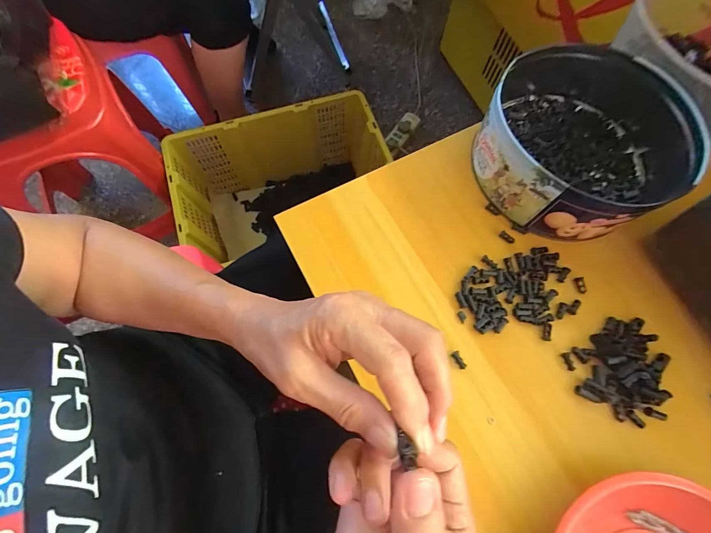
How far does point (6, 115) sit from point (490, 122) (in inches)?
26.59

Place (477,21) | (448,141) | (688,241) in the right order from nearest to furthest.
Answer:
(688,241)
(448,141)
(477,21)

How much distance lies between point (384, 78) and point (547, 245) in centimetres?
99.8

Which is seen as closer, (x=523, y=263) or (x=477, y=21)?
(x=523, y=263)

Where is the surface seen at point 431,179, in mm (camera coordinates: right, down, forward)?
(87, -100, 369)

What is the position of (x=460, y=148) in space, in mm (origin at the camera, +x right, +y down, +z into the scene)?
(123, -138, 377)

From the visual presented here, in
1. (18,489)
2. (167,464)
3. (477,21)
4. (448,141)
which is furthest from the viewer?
(477,21)

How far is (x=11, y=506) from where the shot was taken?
5.87 inches

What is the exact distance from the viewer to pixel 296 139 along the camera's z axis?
0.83 m

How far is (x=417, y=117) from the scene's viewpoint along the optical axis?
1016 millimetres

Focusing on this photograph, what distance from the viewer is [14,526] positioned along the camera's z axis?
147 millimetres

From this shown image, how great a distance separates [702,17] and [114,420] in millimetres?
813

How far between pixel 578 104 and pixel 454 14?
83.8 centimetres

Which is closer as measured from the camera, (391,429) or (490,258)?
(391,429)

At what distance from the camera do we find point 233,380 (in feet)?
1.29

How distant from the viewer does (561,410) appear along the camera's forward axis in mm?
291

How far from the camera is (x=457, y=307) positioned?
31.8 centimetres

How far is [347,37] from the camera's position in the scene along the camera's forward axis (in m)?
1.22

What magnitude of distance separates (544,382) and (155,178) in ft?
2.51

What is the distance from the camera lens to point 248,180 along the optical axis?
0.90m

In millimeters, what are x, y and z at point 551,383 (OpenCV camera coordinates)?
(181, 108, 298)

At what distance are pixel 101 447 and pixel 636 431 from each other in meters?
0.41
